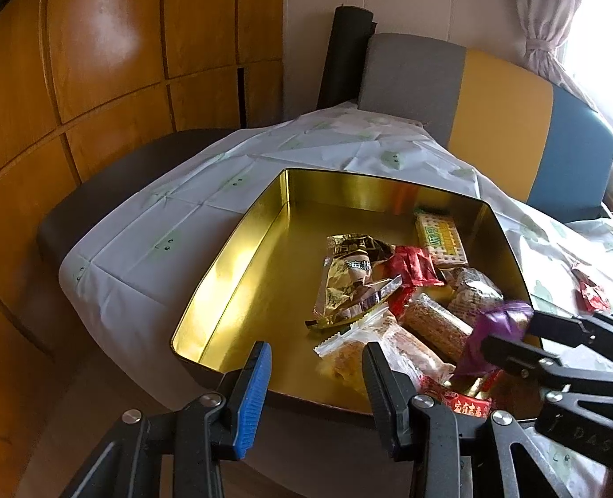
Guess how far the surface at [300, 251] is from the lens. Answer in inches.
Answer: 11.8 in
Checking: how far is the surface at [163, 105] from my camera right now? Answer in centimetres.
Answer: 71.6 cm
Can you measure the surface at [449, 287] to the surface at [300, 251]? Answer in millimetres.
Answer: 162 mm
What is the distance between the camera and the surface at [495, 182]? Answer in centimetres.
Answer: 83.9 cm
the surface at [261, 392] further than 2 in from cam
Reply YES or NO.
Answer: YES
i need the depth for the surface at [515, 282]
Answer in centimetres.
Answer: 20.9 cm
